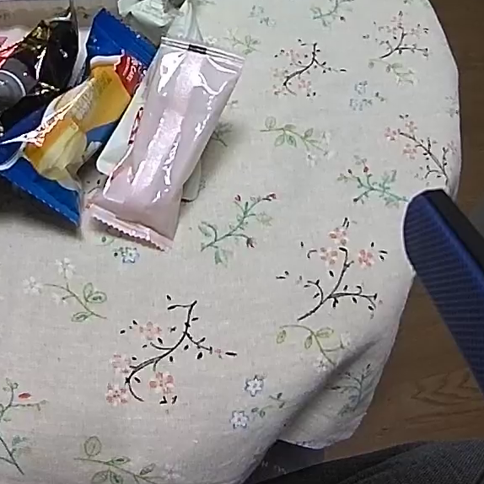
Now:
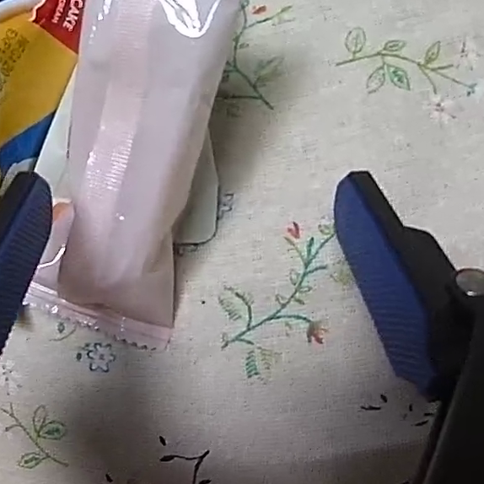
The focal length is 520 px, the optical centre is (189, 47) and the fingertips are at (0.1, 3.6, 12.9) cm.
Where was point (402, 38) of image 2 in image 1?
[294, 124]
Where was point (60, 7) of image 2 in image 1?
[126, 68]
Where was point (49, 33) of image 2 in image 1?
[120, 79]
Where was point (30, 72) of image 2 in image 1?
[108, 97]
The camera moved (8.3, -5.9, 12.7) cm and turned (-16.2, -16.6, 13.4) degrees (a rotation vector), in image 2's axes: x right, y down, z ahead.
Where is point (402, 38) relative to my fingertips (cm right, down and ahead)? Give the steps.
In image 1: (294, 124)
Lens distortion: significant, but it mostly cancels in the depth
Corrected for the turn = (294, 124) rotated by (16.2, 16.6, -13.4) degrees = (466, -72)
Disparity in y = -72 − 38 = -110 px
Pixels from centre = -72 − 47 = -119 px
Depth = (focal length × move down − pixels from centre × move ahead) ÷ disparity = (520 × (-5.9) − (-119) × 12.7) ÷ (-110) = (-3068 − (-1511.3)) ÷ (-110) = -1556.7 ÷ (-110) = 14.2 cm
Right of the camera ≈ 6.2 cm
Down from the camera ≈ -0.3 cm
Offset = (right, down, depth) − fingertips = (6.2, -0.3, 14.2) − (0.1, 3.6, 12.9) = (6.1, -3.9, 1.3) cm
Would the fingertips close on that exact spot? no
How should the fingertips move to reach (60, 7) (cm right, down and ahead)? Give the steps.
In image 1: (126, 68)
Lens distortion: small
Corrected for the turn = (126, 68) rotated by (16.2, 16.6, -13.4) degrees = (267, -85)
Disparity in x = 267 − 60 = 207 px
Pixels from centre = 267 − 189 = 78 px
Depth = (focal length × move right − pixels from centre × move ahead) ÷ disparity = (520 × 8.3 − 78 × 12.7) ÷ 207 = (4316 − 990.6) ÷ 207 = 3325.4 ÷ 207 = 16.1 cm
Right of the camera = (x − centre x) × depth ÷ focal length = (60 − 189) × 16.1 ÷ 520 = -4.0 cm
Down from the camera = (y − centre y) × depth ÷ focal length = (7 − 47) × 16.1 ÷ 520 = -1.2 cm
Offset = (right, down, depth) − fingertips = (-4.0, -1.2, 16.1) − (0.1, 3.6, 12.9) = (-4.1, -4.8, 3.2) cm
Would the fingertips close on that exact spot? no
